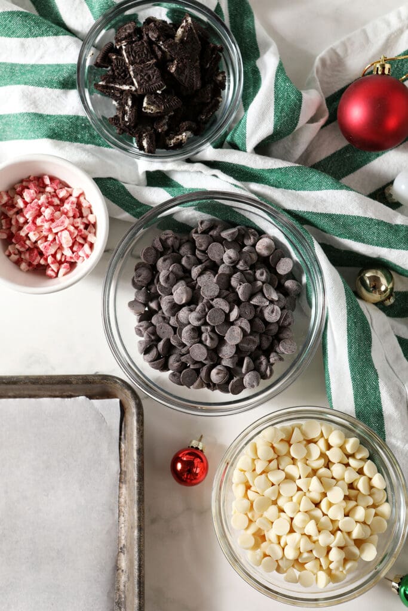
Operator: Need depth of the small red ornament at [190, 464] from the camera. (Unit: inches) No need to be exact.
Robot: Estimated at 26 inches.
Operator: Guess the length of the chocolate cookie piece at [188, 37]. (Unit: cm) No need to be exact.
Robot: I'd guess 3 centimetres.
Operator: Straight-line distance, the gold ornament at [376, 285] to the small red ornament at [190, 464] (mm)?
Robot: Just about 206 millimetres.
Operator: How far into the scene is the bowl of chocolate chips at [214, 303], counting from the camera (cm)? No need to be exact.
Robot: Maybe 65 centimetres.
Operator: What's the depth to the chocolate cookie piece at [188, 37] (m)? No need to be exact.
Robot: Roughly 0.64 metres from the viewpoint.
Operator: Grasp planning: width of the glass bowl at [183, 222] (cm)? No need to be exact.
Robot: My estimate is 18 centimetres.
